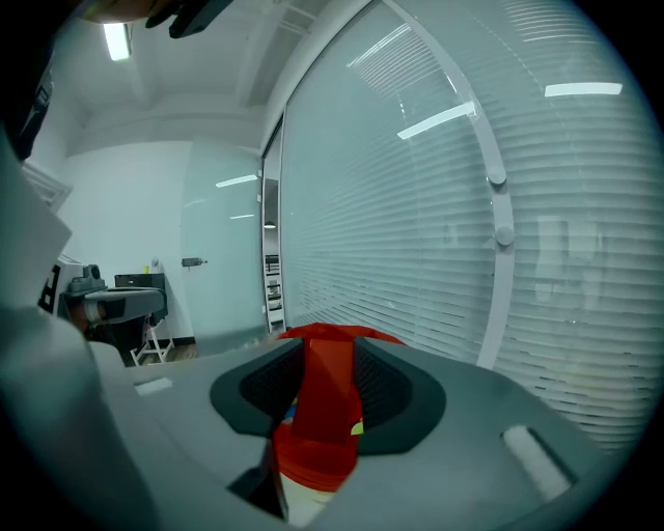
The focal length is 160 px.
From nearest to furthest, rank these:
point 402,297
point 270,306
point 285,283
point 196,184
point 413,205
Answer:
1. point 413,205
2. point 402,297
3. point 285,283
4. point 196,184
5. point 270,306

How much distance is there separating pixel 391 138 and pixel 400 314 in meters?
0.460

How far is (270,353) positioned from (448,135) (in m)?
0.444

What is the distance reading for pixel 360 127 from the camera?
0.409 metres

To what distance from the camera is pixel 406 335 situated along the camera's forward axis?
1.144 feet

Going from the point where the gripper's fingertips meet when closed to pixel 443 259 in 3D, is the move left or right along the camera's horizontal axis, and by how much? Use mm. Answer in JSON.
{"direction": "right", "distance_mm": 234}

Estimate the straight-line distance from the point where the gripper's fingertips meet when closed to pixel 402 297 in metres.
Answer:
0.312

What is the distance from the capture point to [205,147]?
121.7 cm

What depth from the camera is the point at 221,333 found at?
1.488m

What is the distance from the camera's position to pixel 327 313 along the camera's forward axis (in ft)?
2.077

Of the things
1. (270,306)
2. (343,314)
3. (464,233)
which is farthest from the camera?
(270,306)

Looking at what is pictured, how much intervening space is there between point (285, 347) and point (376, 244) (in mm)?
373

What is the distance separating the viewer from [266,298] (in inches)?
73.98

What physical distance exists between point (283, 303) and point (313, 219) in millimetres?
702

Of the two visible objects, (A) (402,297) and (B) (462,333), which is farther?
(A) (402,297)

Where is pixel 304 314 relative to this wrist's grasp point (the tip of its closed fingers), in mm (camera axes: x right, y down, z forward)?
(-138, 238, 715)

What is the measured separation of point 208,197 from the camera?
1.335 m

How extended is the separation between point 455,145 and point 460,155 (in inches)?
0.92

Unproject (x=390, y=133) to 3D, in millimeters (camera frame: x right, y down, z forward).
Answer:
(159, -343, 332)

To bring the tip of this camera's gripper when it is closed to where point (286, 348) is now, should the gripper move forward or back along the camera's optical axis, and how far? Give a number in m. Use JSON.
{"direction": "back", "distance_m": 0.018}

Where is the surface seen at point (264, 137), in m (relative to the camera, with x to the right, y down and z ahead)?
(-0.844, -1.569, 1.572)

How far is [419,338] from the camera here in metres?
0.319

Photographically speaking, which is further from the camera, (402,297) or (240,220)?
(240,220)

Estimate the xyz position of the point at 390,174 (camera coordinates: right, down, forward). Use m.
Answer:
(0.153, -0.223, 0.356)

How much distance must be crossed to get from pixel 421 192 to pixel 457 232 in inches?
4.60

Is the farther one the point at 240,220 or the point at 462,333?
the point at 240,220

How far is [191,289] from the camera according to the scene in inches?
49.93
